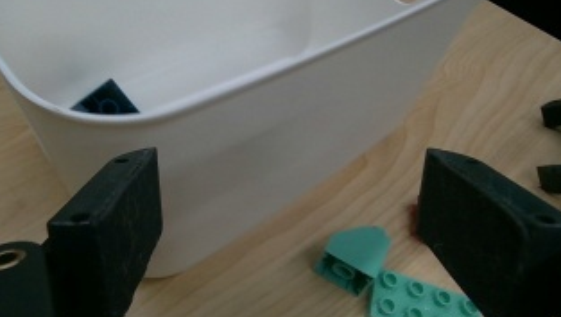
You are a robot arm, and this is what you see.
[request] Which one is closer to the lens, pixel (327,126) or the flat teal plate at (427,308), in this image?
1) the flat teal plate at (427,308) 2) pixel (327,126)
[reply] 2
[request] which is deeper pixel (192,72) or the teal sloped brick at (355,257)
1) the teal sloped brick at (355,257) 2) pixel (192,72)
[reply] 2
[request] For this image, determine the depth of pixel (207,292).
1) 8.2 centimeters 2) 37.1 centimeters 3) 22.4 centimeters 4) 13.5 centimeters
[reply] 3
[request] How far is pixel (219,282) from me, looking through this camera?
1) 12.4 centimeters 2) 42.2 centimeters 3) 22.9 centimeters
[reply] 3
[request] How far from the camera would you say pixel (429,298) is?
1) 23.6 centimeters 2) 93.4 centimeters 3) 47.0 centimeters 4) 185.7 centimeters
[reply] 1
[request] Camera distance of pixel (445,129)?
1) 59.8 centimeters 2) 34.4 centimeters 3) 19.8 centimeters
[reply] 2
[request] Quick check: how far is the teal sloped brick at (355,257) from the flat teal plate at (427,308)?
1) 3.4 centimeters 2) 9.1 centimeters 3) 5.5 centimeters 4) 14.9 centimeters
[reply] 3
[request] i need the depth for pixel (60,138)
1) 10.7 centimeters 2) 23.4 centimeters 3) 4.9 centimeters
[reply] 1
